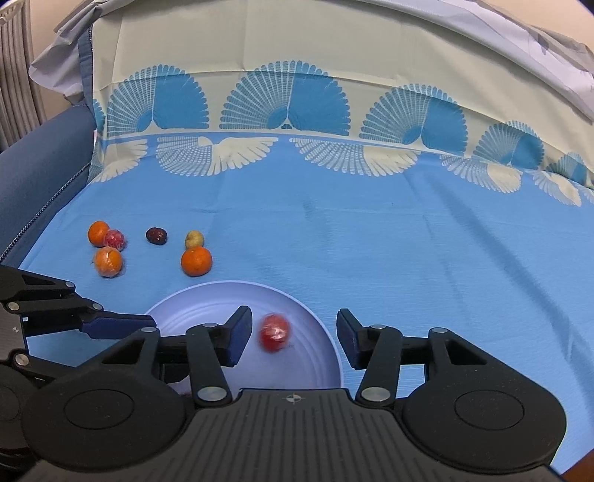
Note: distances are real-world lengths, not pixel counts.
**Now find how far pixel [182, 43] is from pixel [142, 244]. A rough figure will do. Tell me briefly.**
Straight-line distance, pixel [142, 244] to pixel [182, 43]: 0.44m.

**How far back from the lens is pixel [459, 77]? A rough figure will do. Tell me briefly.**
The range from the camera to pixel [459, 77] is 0.46m.

**From where the camera stands, is pixel [381, 248] or pixel [390, 478] closer? Use a full sentence.**
When pixel [381, 248] and pixel [390, 478] are compared by distance to the camera, the closer is pixel [390, 478].

**How far away from the viewer does pixel [182, 43] sit? A rough figure will do. Tell me briefly.**
Looking through the camera, pixel [182, 43] is about 0.43m away.

